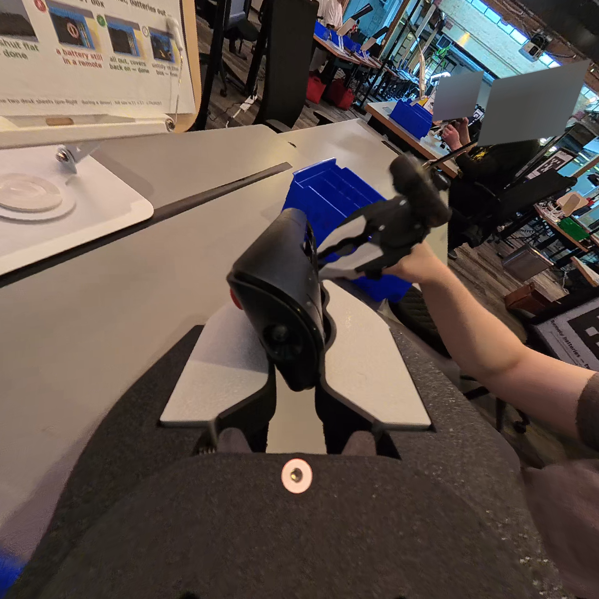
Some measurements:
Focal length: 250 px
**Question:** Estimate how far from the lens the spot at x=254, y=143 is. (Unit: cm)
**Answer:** About 67 cm

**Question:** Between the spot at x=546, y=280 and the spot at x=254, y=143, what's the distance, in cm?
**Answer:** About 546 cm

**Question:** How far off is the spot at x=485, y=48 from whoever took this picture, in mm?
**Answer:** About 4748 mm

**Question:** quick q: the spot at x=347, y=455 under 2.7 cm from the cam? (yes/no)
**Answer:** No

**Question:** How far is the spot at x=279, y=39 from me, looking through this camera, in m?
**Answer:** About 1.03 m

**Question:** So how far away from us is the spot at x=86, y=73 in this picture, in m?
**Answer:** About 0.21 m

